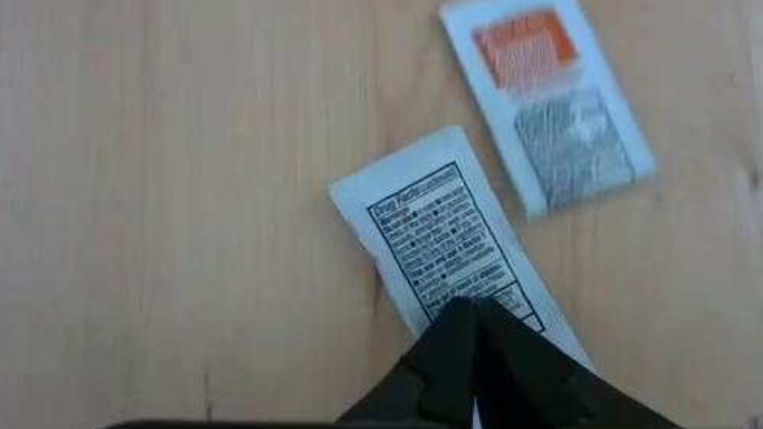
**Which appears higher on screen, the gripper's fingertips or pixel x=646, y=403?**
the gripper's fingertips

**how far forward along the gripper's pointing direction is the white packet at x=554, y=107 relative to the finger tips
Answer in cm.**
1.7

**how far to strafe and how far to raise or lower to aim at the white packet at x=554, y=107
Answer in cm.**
2.2 to the right, then 4.4 up

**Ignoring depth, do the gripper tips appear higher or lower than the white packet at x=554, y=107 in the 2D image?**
lower

